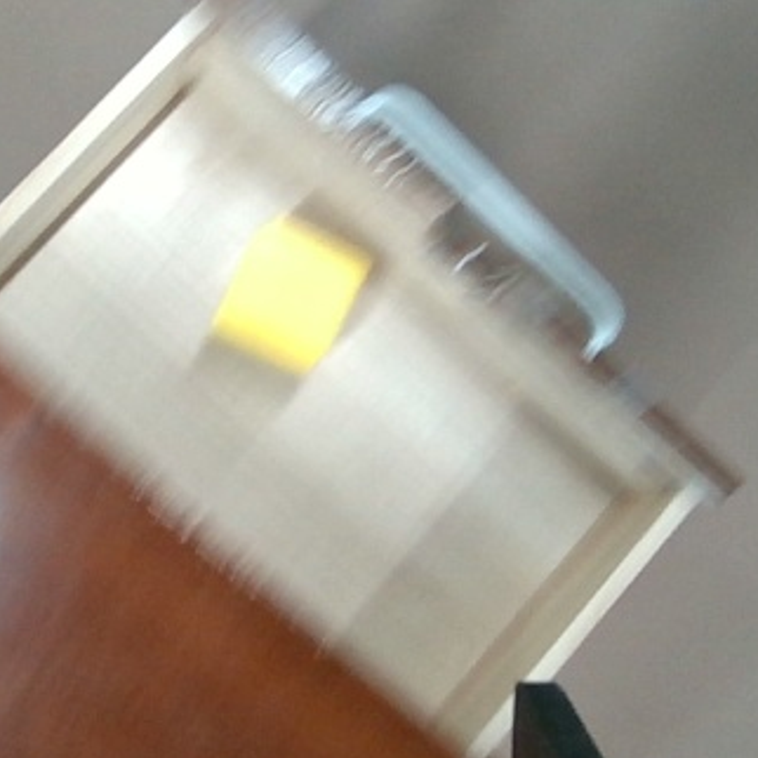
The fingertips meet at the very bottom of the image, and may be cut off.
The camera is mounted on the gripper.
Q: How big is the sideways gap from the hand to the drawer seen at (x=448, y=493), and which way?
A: right by 8.5 cm
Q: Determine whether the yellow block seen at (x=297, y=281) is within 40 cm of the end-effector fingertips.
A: yes
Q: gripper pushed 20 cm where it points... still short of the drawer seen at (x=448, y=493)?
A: yes
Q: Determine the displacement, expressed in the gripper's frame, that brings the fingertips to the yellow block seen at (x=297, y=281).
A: right by 0.8 cm, up by 8.7 cm, forward by 25.6 cm
